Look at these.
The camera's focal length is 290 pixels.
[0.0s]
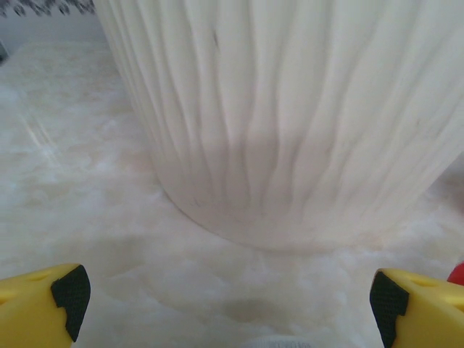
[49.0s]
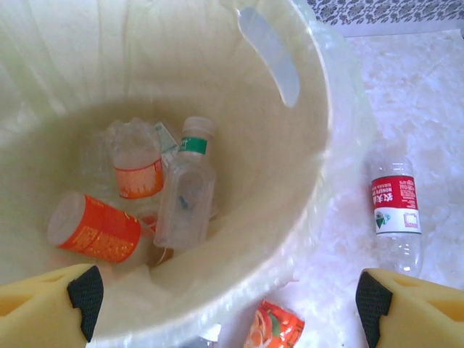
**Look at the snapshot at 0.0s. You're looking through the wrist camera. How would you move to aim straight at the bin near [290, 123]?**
Shift 2.1 centimeters right and 4.5 centimeters up.

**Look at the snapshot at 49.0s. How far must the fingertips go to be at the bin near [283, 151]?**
About 15.0 centimeters from the bin near [283, 151].

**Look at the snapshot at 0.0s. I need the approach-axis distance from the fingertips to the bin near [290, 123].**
2.7 centimeters along the approach axis.

